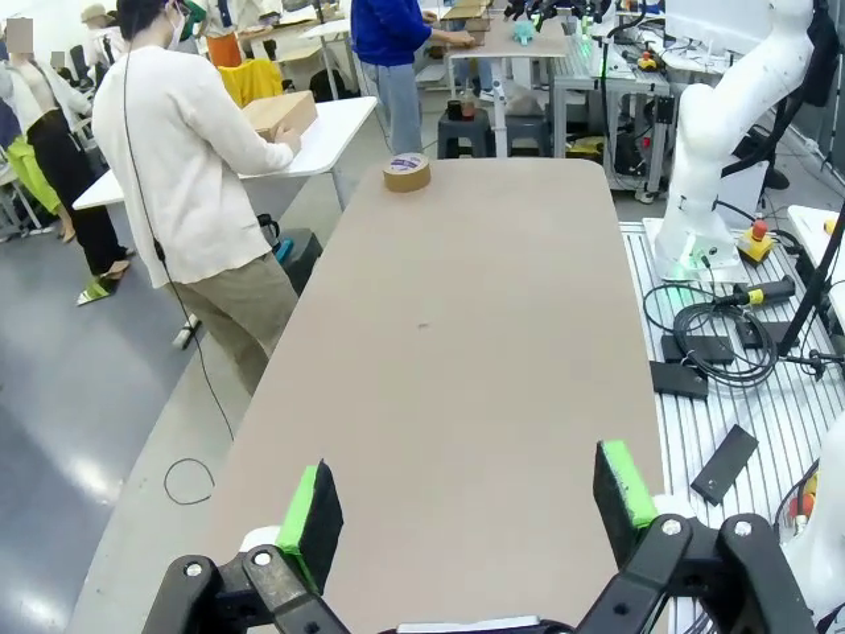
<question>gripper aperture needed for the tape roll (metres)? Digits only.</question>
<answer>0.10</answer>
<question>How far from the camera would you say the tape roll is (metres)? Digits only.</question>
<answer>1.05</answer>
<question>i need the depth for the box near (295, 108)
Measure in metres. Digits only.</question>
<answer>1.39</answer>
